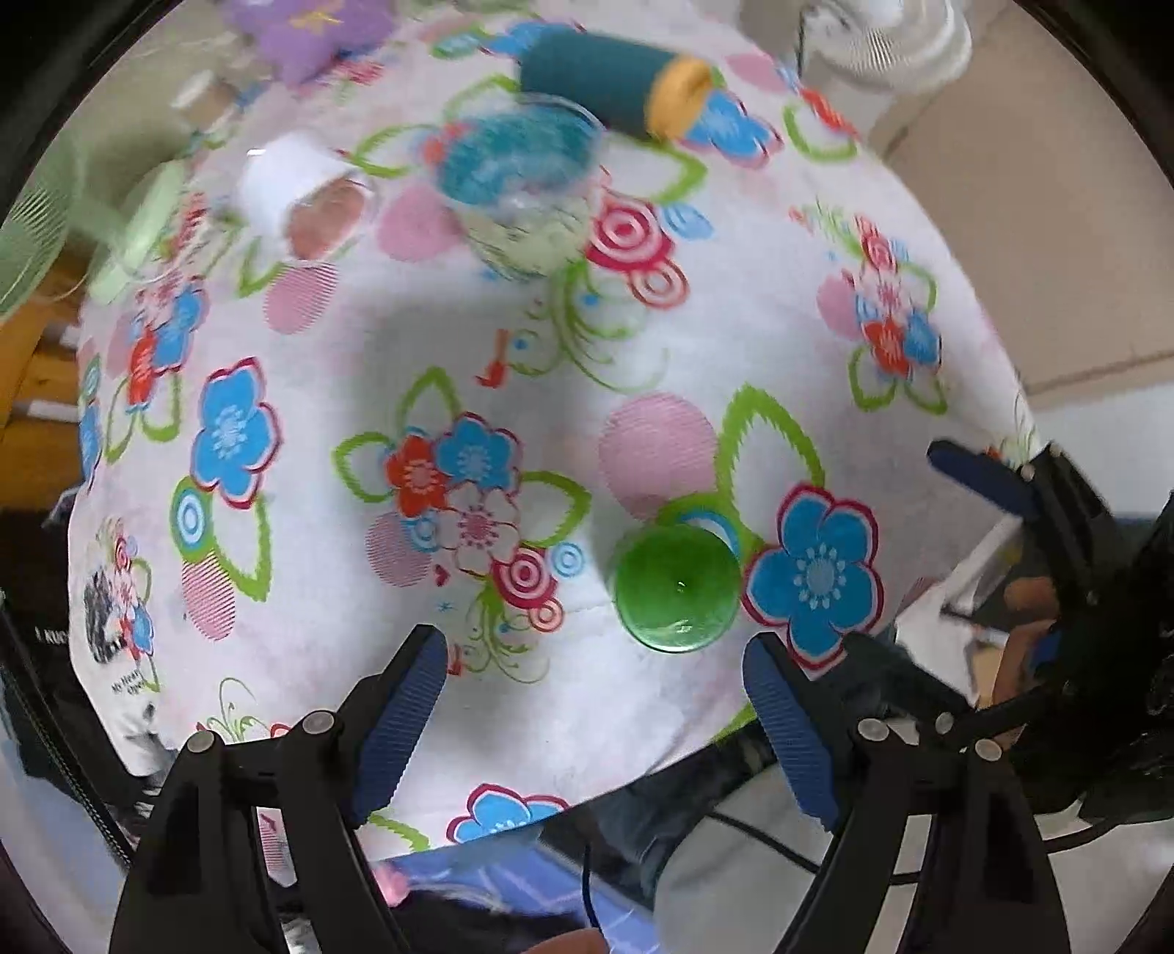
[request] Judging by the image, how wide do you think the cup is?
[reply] about 5.0 centimetres
